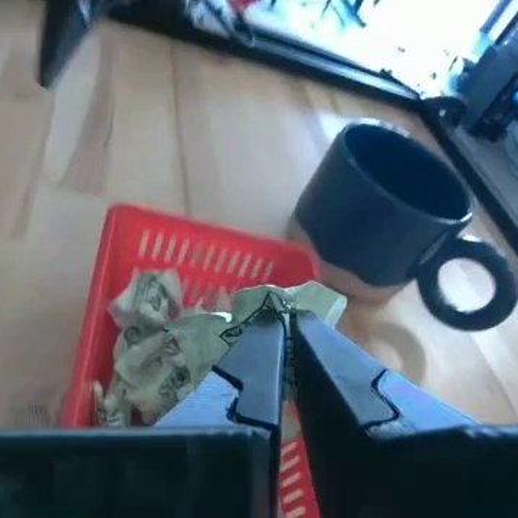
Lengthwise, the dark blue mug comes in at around 15 cm.
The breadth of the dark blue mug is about 10 cm.
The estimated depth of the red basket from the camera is 25 cm.
